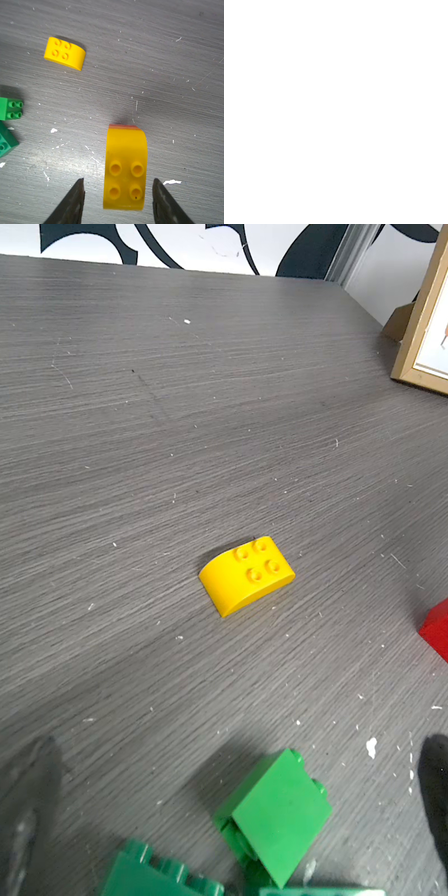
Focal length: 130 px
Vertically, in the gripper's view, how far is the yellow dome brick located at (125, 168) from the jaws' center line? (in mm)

Up: 13mm.

